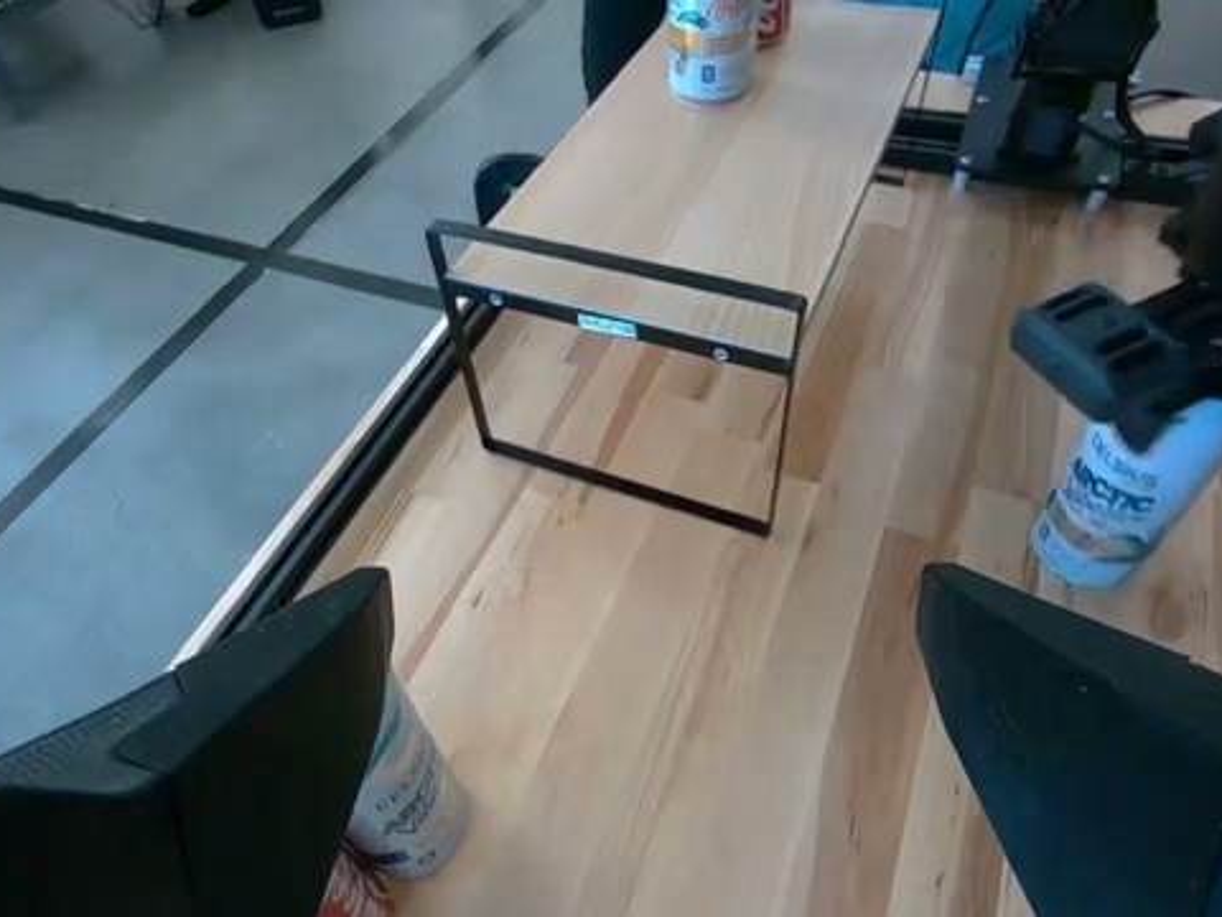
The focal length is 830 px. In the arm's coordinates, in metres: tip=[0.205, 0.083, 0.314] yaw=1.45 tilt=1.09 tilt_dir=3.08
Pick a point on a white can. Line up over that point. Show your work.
White can: pixel (1129, 492)
Where the gripper would land: below the image
Error right in the image ≈ 0.228 m
Error up in the image ≈ 0.196 m
Image right, in the arm's axes = (cos(yaw), sin(yaw)) = (cos(1.45), sin(1.45)) = (0.121, 0.993)
Image up, in the arm's axes = (-sin(yaw), cos(yaw)) = (-0.993, 0.121)
Move = error right × image right + error up × image up = 0.228 × (0.121, 0.993) + 0.196 × (-0.993, 0.121) = (-0.167, 0.250) m
Target = tip + move = (0.205, 0.083) + (-0.167, 0.250) = (0.038, 0.333) m
Length of the move = √((-0.167)² + 0.250²) = 0.301 m
Lined up before the move (within 0.02 m)? 0.301 ≥ 0.02, so no
